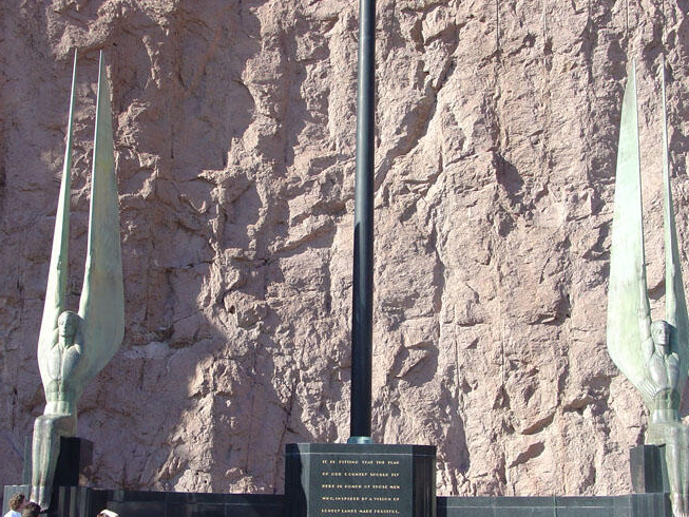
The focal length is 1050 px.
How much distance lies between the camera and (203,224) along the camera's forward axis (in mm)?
18078

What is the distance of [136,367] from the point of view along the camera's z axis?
670 inches

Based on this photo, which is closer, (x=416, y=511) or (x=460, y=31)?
(x=416, y=511)

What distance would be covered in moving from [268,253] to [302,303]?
3.50 feet

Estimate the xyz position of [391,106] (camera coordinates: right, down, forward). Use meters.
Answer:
(0.85, -2.73, 18.83)

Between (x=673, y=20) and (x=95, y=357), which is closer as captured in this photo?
(x=95, y=357)

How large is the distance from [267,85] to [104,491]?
9.82 m

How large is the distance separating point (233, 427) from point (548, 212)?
256 inches

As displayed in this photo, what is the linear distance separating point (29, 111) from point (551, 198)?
29.9 ft

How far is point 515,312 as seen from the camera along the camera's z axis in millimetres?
17498

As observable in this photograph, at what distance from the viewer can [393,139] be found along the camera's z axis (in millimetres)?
18659

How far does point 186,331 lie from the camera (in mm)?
17483

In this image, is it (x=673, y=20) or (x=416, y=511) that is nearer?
(x=416, y=511)

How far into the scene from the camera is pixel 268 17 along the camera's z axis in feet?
63.3

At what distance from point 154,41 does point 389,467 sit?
427 inches

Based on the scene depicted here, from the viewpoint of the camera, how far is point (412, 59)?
62.6ft

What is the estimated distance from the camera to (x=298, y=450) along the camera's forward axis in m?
10.7

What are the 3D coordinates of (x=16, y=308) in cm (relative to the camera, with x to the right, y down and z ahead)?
(-530, 81, 1699)

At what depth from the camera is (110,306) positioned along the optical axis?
11517mm

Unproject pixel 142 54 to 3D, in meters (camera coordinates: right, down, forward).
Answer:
(-3.56, -3.61, 18.65)

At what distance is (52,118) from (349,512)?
10.5 metres
